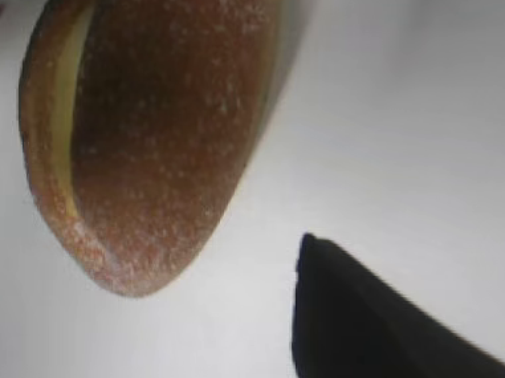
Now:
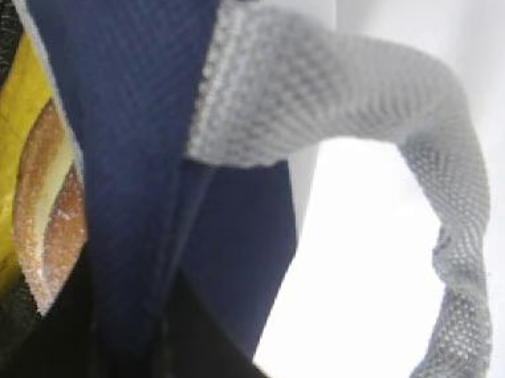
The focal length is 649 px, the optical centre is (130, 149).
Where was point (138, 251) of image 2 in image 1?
moved
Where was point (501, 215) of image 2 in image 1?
out of view
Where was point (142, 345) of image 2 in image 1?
on the gripper
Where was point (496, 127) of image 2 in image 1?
out of view
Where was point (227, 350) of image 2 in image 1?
on the gripper
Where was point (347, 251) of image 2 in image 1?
out of view
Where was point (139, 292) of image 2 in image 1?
on the gripper
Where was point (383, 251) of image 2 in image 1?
out of view
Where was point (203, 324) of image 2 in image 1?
on the gripper
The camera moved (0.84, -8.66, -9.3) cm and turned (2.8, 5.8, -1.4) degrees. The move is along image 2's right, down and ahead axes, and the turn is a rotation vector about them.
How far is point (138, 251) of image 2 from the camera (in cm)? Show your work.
Same point in image 1: it moved, so can't triangulate
Estimated depth: about 9.4 cm
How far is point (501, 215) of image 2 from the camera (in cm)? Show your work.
Same point in image 1: out of view, so can't triangulate
Estimated depth: about 25.5 cm
